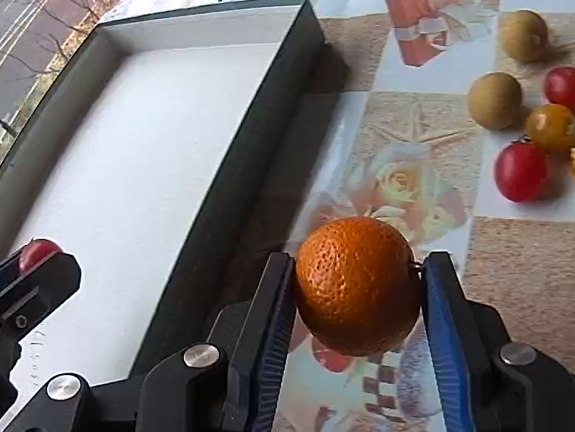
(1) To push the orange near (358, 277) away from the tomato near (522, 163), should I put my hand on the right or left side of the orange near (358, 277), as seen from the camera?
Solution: right
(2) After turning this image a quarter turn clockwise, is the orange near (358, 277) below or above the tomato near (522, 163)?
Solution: above
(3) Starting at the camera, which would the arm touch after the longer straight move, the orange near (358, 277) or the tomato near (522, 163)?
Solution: the tomato
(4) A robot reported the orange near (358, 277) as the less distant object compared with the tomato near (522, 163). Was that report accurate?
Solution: yes
